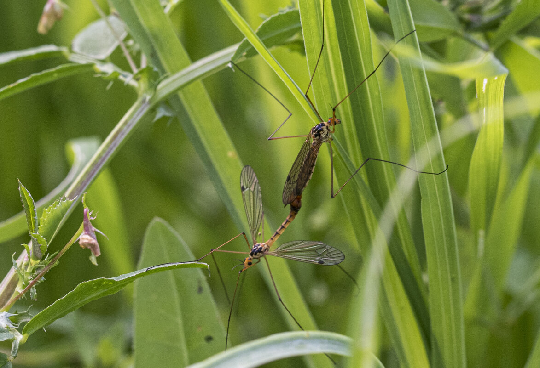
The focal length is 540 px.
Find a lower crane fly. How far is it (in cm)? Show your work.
Location: (282, 250)
Endpoints: (240, 174), (331, 358)
Apparent size = sqrt((331 - 240)**2 + (358 - 174)**2) = 205 px
Actual size ~ 3.4 cm
Depth = focal length * actual size / apparent size = 540 * 3.4 / 205 = 9.0 cm
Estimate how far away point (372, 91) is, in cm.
7.1
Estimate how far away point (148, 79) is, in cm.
7.6
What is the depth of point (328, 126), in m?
0.074
